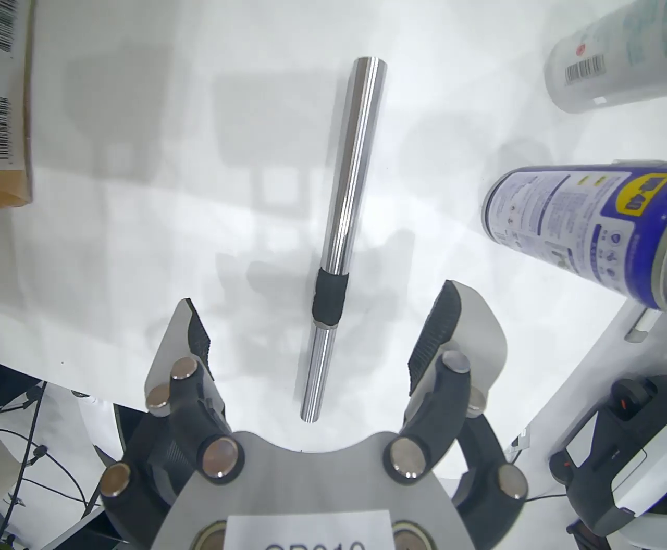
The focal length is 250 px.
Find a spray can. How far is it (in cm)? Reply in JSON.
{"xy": [596, 222], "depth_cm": 7.9}
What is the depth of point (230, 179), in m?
0.14
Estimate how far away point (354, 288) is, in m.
0.16
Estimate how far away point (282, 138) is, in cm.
13.4
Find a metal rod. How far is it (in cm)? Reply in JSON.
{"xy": [365, 90], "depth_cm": 11.6}
